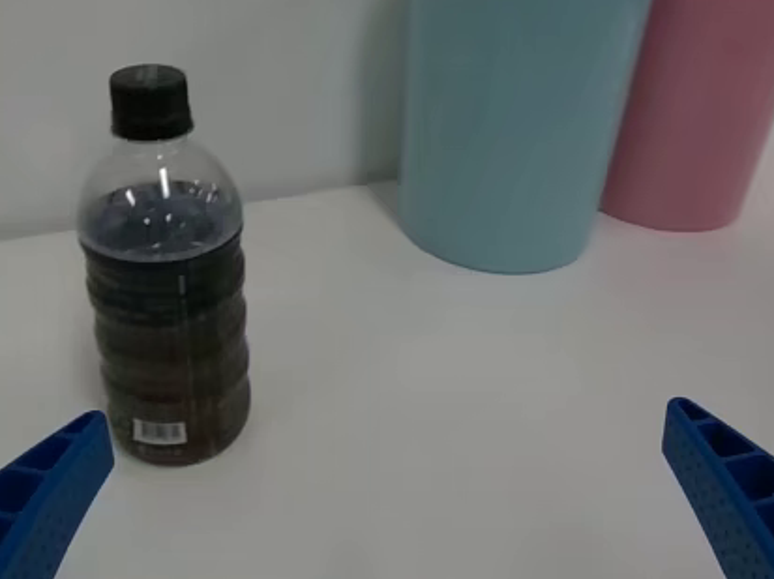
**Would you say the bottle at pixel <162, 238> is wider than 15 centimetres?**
Nope.

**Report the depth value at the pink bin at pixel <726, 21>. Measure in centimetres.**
49.6 centimetres.

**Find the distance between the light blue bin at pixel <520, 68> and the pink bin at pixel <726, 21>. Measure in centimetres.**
16.7 centimetres.

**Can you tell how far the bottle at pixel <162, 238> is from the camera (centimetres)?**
29.0 centimetres.

